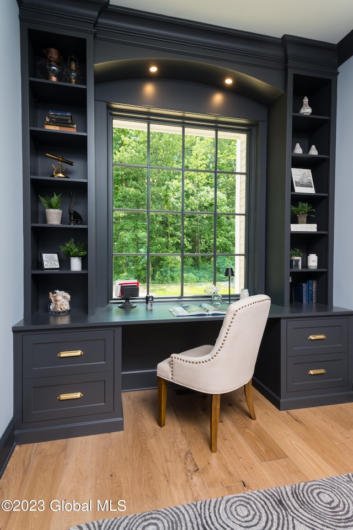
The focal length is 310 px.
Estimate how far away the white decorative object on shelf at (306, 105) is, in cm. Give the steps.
Endpoints: (305, 96), (305, 115)
True size ≈ 17.7 cm
Size in pixels = 115 - 96 = 19 px
Distance from the camera = focal length × true size / size in pixels = 310 × 17.7 / 19 = 288.8 cm
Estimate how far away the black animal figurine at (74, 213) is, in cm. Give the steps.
Endpoints: (72, 191), (74, 225)
True size ≈ 26.7 cm
Size in pixels = √((74 - 72)² + (225 - 191)²) = 34 px
Distance from the camera = focal length × true size / size in pixels = 310 × 26.7 / 34 = 243.4 cm
